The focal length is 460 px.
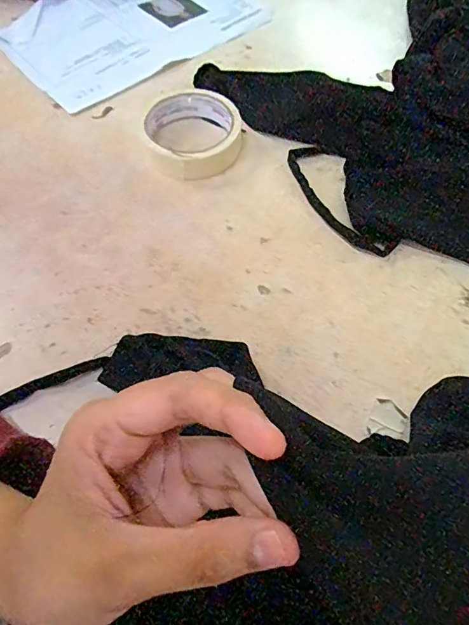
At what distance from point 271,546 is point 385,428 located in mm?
188

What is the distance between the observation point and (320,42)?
52.1cm

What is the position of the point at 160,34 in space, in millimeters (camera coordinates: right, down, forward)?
(-85, -318, 523)

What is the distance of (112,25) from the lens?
52.3cm

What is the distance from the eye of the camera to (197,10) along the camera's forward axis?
55.2 centimetres

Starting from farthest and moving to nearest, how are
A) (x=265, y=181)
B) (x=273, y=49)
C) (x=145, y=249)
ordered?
1. (x=273, y=49)
2. (x=265, y=181)
3. (x=145, y=249)

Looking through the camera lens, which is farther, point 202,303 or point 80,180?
point 80,180

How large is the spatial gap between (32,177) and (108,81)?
144mm

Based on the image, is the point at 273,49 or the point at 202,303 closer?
the point at 202,303

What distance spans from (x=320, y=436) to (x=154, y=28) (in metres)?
0.49

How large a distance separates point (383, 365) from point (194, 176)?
0.750 ft

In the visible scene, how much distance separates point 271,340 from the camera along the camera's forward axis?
1.120 ft

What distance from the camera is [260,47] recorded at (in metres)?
0.52

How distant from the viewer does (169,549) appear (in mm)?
143

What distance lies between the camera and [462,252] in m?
0.38

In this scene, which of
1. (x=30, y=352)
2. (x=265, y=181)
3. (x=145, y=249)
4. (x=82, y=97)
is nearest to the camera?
(x=30, y=352)

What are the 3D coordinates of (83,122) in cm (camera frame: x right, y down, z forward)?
(-14.9, -18.8, 45.2)

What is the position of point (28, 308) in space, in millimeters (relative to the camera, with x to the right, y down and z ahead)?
(-156, -3, 346)

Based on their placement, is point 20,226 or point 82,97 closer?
point 20,226

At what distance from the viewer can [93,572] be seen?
0.477 ft

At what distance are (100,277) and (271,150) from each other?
0.656 ft

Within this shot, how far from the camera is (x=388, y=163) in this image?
41.0 centimetres

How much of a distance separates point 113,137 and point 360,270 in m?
0.27
